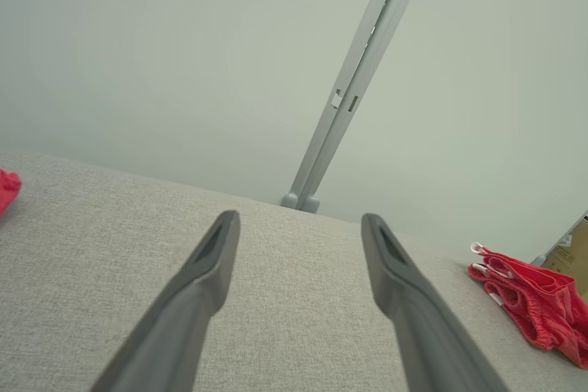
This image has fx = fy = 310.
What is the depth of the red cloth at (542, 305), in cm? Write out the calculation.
Actual size ~ 8.1 cm
Edge pixels: (518, 326), (573, 279)
Size in pixels = sqrt((573 - 518)**2 + (326 - 279)**2) = 72 px
Distance = focal length * actual size / size in pixels = 310 * 8.1 / 72 = 34.9 cm
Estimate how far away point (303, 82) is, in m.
0.557
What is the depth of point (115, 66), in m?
0.442
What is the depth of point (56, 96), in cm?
44.0
